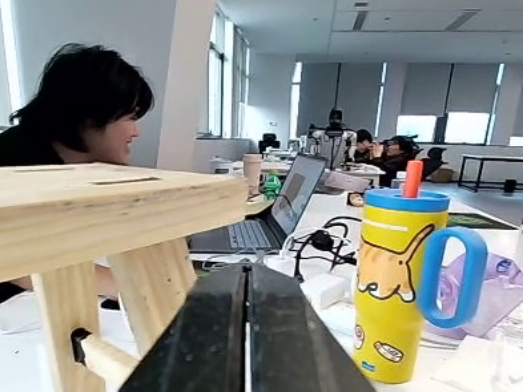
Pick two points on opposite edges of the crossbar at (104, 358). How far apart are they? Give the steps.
Real size ≈ 2.2 cm
Edge pixels: (96, 373), (113, 346)
Size in pixels = sqrt((113 - 96)^2 + (373 - 346)^2) = 32 px
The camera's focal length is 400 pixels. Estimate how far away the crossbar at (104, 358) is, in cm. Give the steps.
Distance from the camera = focal length * real size / size in pixels = 400 * 2.2 / 32 = 27.5 cm
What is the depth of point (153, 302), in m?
0.204
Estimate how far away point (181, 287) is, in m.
0.211
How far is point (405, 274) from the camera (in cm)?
40.9
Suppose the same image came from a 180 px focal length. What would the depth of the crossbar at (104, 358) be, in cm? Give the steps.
Distance from the camera = focal length * real size / size in pixels = 180 * 2.2 / 32 = 12.4 cm
